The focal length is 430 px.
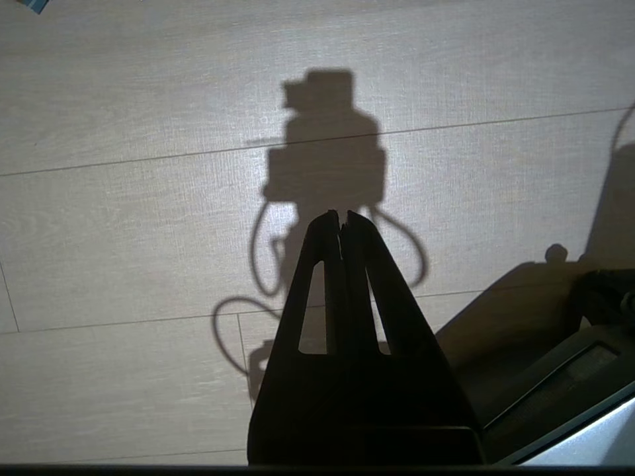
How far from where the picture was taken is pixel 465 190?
0.50 metres

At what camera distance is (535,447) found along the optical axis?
0.996 feet

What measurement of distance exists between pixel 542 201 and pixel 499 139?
0.292 feet

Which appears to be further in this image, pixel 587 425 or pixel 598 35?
pixel 598 35

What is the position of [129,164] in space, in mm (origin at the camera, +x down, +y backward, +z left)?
(-85, -488, 217)

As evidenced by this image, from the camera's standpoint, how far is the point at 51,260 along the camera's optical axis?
0.51 m

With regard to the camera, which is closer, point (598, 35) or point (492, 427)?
point (492, 427)

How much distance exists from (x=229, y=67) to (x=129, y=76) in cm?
11.1

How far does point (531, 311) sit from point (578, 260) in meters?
0.08

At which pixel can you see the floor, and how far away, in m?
(77, 231), 0.506 m

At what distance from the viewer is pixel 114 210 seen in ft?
1.64

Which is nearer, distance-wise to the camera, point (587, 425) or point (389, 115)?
point (587, 425)

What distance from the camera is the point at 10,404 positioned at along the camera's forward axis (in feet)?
1.84

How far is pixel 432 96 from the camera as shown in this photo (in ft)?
1.57

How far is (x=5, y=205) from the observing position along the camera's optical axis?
0.50m

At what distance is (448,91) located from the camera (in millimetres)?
476

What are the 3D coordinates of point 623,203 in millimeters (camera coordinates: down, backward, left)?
(-39, -505, -352)

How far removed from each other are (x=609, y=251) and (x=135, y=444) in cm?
65.6
